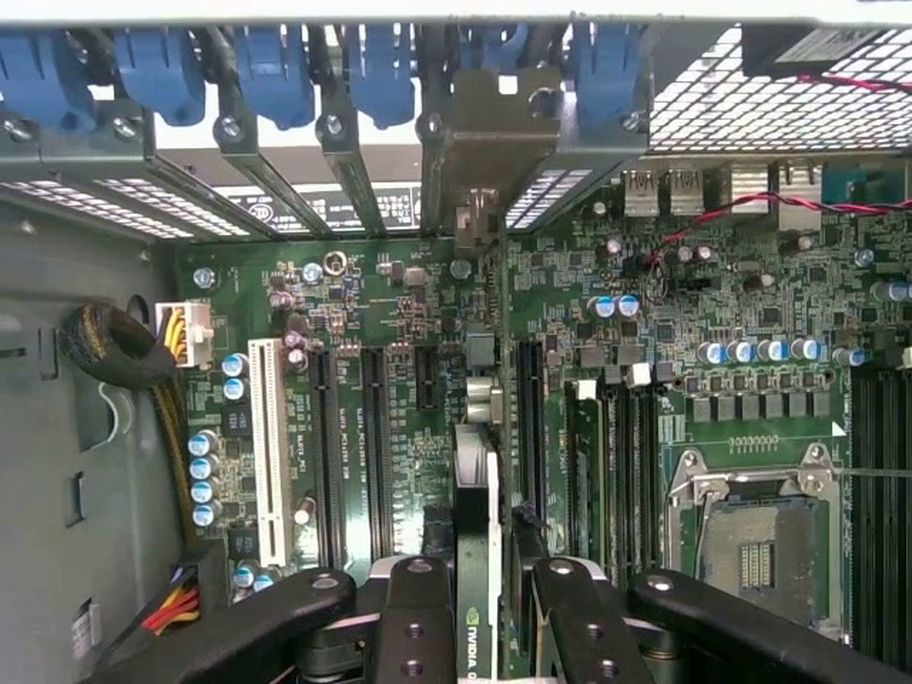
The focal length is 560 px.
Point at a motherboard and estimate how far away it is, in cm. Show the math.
Pixel: (660, 384)
Edge pixels: (199, 463), (862, 414)
Size in the image = sqrt((862 - 199)**2 + (463 - 414)**2) = 665 px
Physical size ~ 27.3 cm
Depth = focal length * physical size / size in the image = 560 * 27.3 / 665 = 23.0 cm
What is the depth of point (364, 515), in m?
0.225
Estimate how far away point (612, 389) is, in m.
0.215
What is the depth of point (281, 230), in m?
0.205
